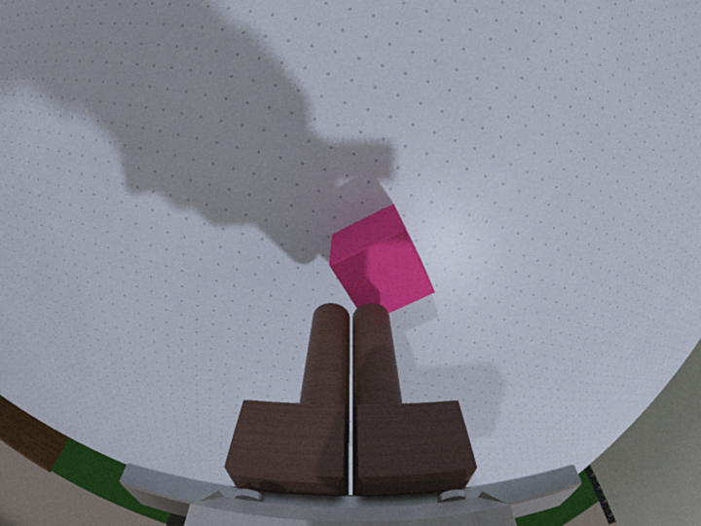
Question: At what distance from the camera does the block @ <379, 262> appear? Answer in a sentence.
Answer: The block @ <379, 262> sits about 10.8 centimetres away.

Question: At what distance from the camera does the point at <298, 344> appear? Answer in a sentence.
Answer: The point at <298, 344> sits about 15.8 centimetres away.

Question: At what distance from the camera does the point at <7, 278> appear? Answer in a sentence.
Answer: The point at <7, 278> sits about 14.1 centimetres away.

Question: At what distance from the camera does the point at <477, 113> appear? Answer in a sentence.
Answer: The point at <477, 113> sits about 11.0 centimetres away.

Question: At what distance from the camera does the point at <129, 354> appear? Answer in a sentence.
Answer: The point at <129, 354> sits about 16.5 centimetres away.

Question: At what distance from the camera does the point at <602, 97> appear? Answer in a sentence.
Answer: The point at <602, 97> sits about 10.3 centimetres away.

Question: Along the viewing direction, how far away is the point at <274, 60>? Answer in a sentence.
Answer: I'd say 10.2 centimetres.

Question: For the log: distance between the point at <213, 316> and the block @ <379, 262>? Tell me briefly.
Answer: Estimated: 9.0 centimetres.

